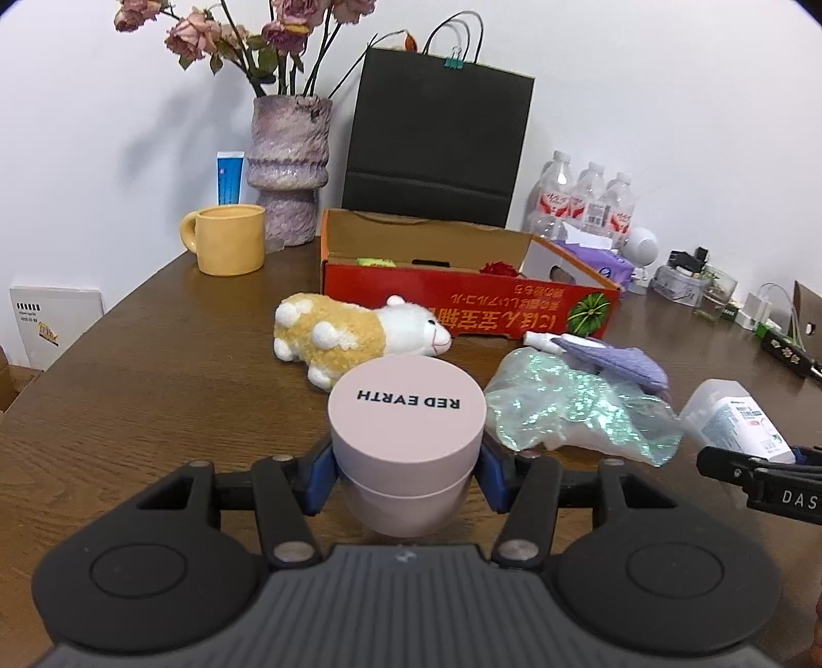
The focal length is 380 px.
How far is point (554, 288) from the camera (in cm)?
36.6
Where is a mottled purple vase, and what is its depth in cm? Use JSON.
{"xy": [286, 159], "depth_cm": 48.7}
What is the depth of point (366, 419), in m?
0.118
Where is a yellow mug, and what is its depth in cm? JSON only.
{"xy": [224, 237], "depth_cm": 41.5}
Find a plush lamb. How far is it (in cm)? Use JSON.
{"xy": [318, 330], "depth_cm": 24.6}
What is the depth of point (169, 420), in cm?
22.0
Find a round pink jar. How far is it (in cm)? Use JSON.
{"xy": [406, 418], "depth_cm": 11.8}
